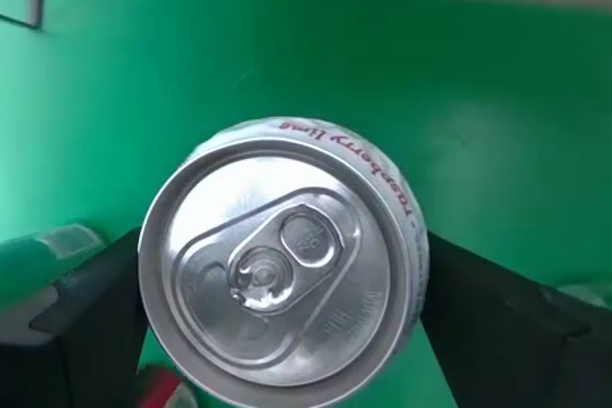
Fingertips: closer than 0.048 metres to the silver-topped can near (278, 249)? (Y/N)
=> Y
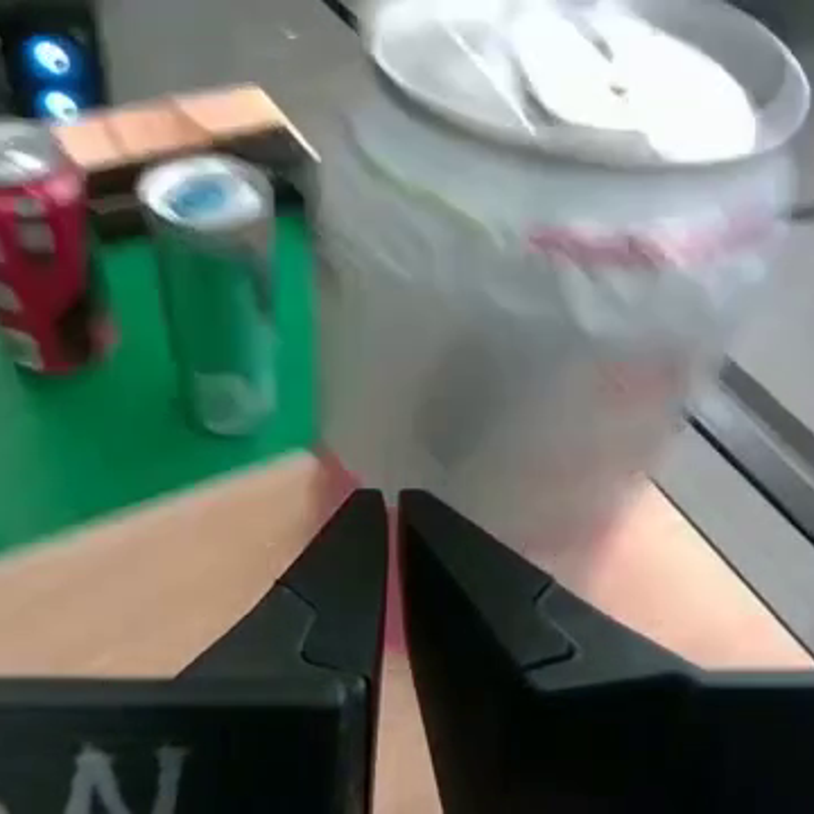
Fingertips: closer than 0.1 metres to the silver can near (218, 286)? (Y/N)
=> N
